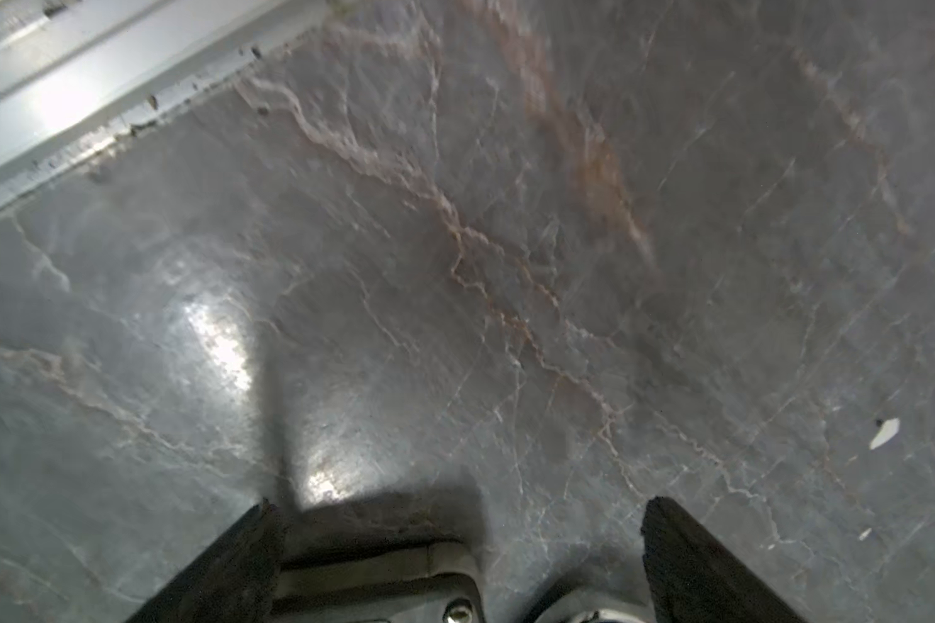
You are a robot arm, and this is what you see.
- Using top-left origin pixel coordinates, which of the black flip key at (370,617) or the aluminium rail at (24,94) has the minimum vertical coordinate?
- the aluminium rail
- Suppose someone pokes the aluminium rail at (24,94) so it slides left in the picture; does it go toward the centre or away from the centre of the frame?
- away from the centre
- If objects were handed over in order from the top of the image to the bottom, which of the aluminium rail at (24,94) or the black flip key at (370,617) would be handed over first?
- the aluminium rail
- Asked to hand over the right-hand one of the two as seen in the picture, which would you give, the aluminium rail at (24,94) or the black flip key at (370,617)?
- the black flip key
